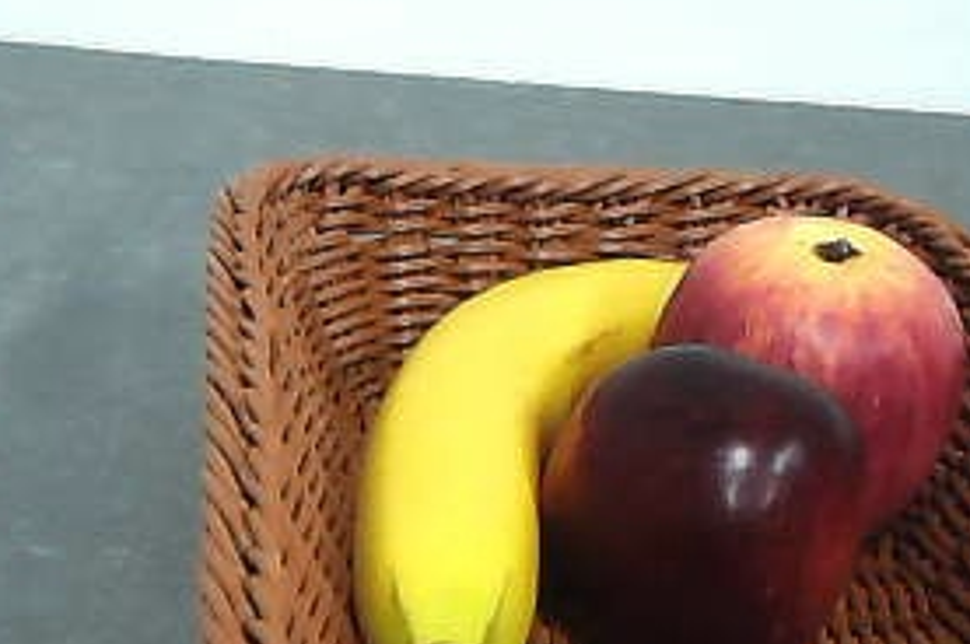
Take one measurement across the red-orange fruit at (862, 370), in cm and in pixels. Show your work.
Actual size: about 6.8 cm
Edge pixels: (718, 237), (944, 447)
Size in the image = sqrt((944 - 718)^2 + (447 - 237)^2) = 309 px
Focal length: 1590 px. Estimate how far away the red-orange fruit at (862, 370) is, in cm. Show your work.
Distance = focal length * actual size / size in the image = 1590 * 6.8 / 309 = 35.0 cm
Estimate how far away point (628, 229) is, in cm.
43.2
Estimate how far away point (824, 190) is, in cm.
43.4
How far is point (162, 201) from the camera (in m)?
0.567
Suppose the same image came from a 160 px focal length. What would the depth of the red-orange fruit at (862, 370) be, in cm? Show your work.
Distance = focal length * actual size / size in the image = 160 * 6.8 / 309 = 3.5 cm
